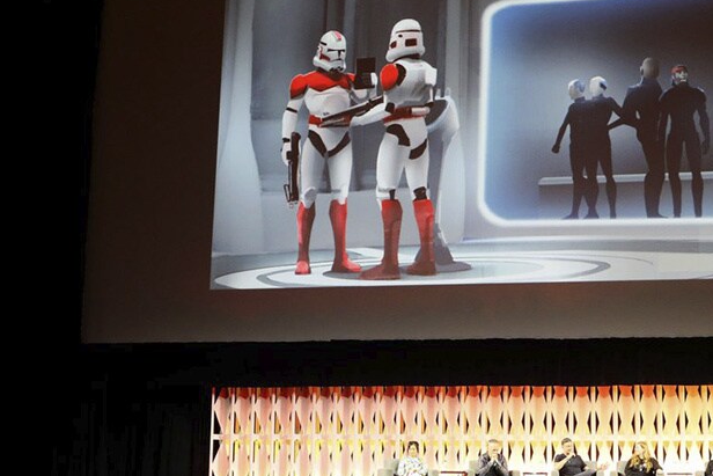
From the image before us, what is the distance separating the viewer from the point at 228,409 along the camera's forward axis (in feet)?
39.9

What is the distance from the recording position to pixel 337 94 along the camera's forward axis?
1088cm

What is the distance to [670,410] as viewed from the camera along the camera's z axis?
11.5m

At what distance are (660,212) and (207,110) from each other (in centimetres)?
404

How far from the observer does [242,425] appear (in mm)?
12114

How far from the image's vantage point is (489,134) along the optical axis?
1054 centimetres

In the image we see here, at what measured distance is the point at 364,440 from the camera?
11.9 metres

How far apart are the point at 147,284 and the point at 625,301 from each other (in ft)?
13.6

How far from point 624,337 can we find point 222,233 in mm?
3542

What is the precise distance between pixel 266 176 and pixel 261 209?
0.30 m

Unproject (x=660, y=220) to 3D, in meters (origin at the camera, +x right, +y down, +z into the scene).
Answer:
(2.45, -0.14, 10.08)

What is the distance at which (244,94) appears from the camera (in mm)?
11116

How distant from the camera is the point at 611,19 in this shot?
10.6 metres

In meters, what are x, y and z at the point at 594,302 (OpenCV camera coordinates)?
(1.95, 0.53, 10.21)

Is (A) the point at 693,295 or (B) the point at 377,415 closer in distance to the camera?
(A) the point at 693,295

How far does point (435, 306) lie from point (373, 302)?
1.74 ft

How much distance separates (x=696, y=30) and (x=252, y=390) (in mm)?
5293

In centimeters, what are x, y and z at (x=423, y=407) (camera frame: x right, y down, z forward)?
(63, 161, 1184)

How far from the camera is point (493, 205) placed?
10.4 metres
